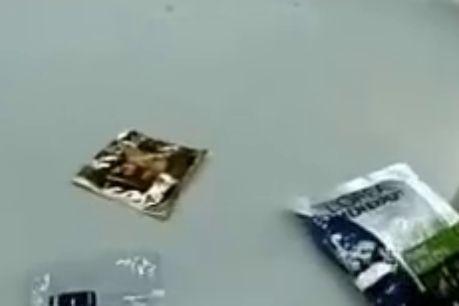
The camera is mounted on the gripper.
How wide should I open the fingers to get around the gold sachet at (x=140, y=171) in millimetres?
About 62 millimeters.
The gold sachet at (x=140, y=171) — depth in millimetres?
About 261 millimeters.
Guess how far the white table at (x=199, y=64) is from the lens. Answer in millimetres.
About 377 millimeters.
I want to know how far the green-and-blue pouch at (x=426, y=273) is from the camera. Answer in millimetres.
About 214 millimeters.
